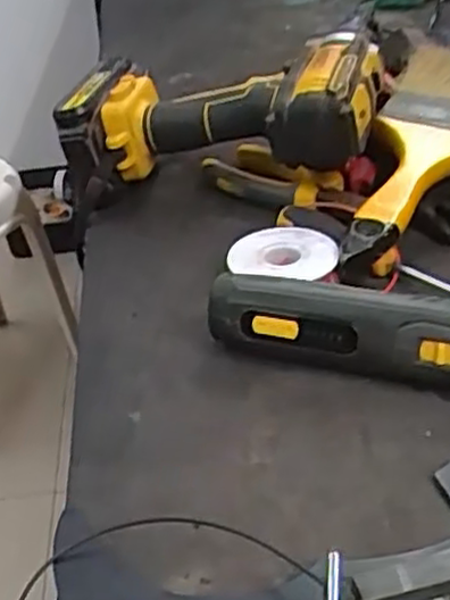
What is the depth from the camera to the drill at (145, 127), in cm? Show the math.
Edge pixels: (59, 135), (379, 93)
Actual size across the view ≈ 22.7 cm
Size in pixels = sqrt((379 - 59)^2 + (135 - 93)^2) = 323 px
Focal length ≈ 810 px
Depth = focal length * actual size / size in pixels = 810 * 22.7 / 323 = 56.9 cm
